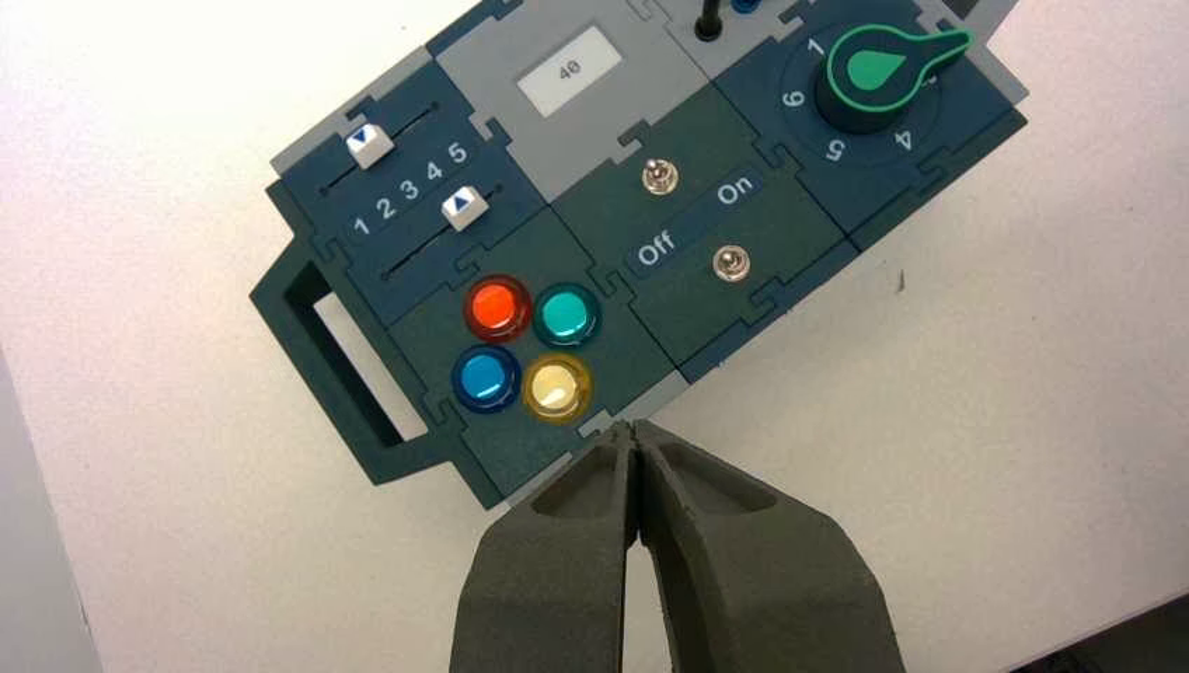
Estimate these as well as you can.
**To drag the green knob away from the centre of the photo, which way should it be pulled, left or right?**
right

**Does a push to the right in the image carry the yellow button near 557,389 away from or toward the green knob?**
toward

